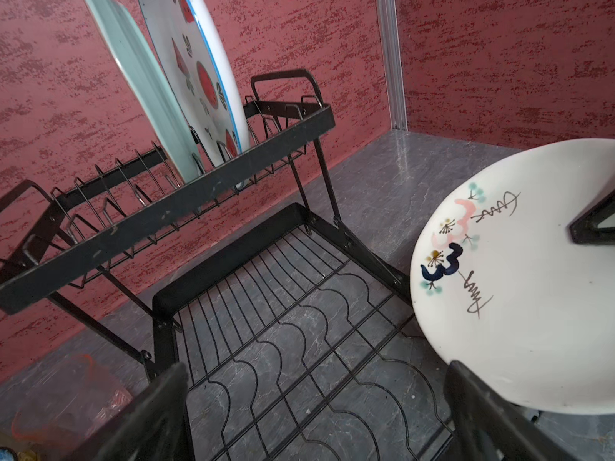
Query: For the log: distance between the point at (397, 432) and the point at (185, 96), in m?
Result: The distance is about 0.400 m.
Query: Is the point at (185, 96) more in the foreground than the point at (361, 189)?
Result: Yes
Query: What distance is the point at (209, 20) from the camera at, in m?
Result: Depth: 0.166 m.
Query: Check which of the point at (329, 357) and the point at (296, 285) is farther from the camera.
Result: That's the point at (296, 285).
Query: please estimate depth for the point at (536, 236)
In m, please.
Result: That's 0.210 m.
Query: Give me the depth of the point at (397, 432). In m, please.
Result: Its depth is about 0.238 m.
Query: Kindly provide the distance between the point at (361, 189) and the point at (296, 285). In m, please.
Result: I'd say 0.279 m.
